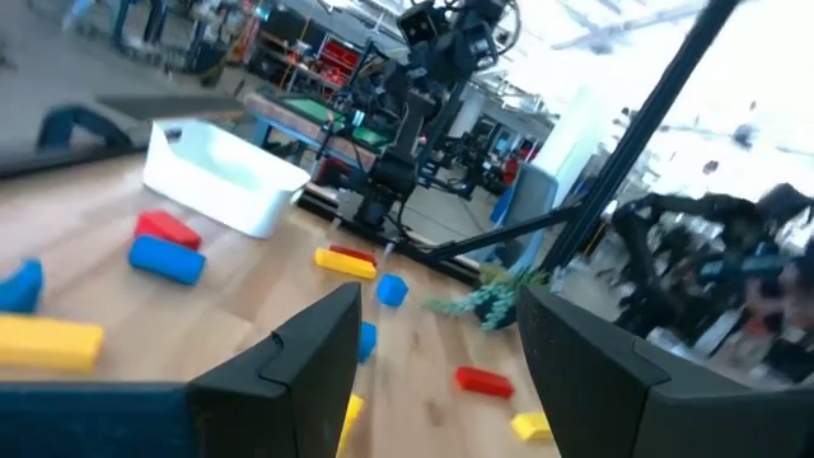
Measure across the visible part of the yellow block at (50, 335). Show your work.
Physical span ≈ 3.2 cm
Edge pixels: (48, 366), (52, 319)
Apparent span = √((52 - 48)² + (366 - 319)²) = 47 px
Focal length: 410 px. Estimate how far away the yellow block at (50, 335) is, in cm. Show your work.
Distance = focal length × physical span / apparent span = 410 × 3.2 / 47 = 27.9 cm
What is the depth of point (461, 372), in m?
0.483
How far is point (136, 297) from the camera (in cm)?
35.7
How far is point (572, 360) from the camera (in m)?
0.080
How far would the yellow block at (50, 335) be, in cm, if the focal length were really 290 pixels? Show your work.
Distance = focal length × physical span / apparent span = 290 × 3.2 / 47 = 19.7 cm
